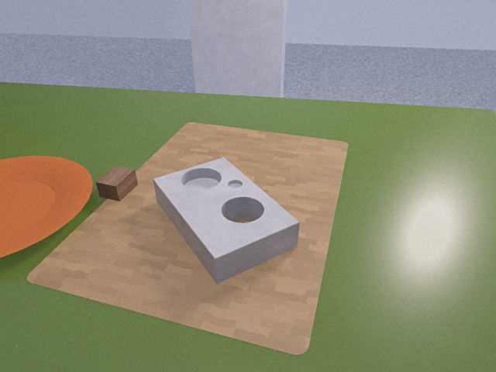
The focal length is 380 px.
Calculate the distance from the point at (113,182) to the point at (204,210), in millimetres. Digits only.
134
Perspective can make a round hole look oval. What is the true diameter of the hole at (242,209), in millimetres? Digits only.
44
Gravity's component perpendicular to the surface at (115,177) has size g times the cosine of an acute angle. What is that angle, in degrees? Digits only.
0
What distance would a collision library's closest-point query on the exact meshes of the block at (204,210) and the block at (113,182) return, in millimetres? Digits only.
42
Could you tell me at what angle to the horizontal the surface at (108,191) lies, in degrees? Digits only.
90
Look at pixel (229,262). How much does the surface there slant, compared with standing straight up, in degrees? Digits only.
0
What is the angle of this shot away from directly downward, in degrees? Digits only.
56
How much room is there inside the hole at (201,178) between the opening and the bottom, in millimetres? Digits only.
14
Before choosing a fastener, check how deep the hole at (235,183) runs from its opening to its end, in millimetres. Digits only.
5
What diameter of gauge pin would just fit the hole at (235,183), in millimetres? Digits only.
17
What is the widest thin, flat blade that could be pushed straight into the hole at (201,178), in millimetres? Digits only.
47
